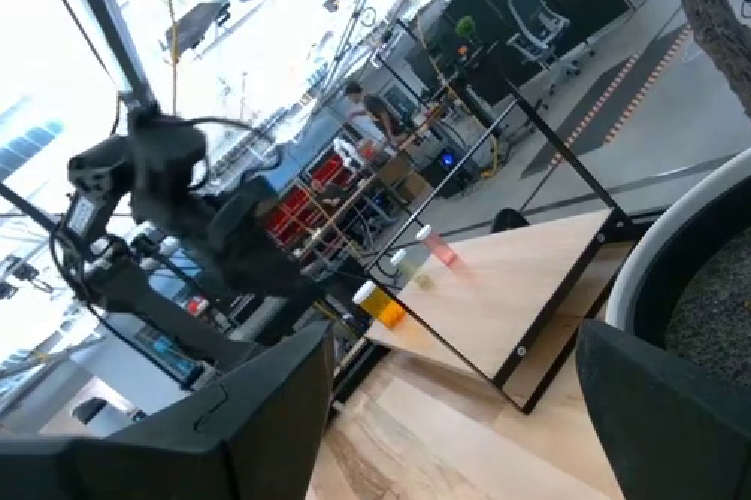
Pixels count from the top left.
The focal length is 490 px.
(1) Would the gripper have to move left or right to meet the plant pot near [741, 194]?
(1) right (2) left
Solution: (1) right
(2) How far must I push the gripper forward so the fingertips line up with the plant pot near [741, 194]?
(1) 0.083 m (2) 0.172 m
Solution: (1) 0.083 m
